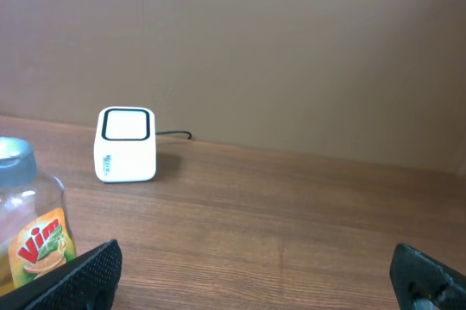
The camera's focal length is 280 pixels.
The lateral offset of the bottle at (x=28, y=236) from the gripper fingertips is 6.4in left.
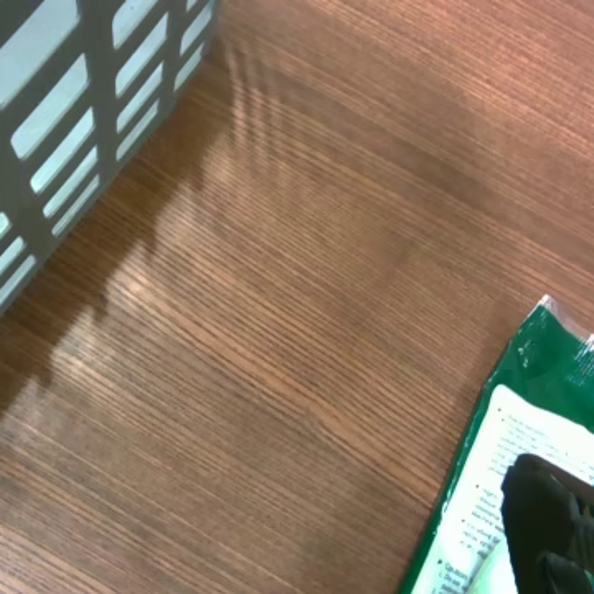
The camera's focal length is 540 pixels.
The lateral offset of the green packet at (x=579, y=406) from the gripper fingertips is 6.0in right.
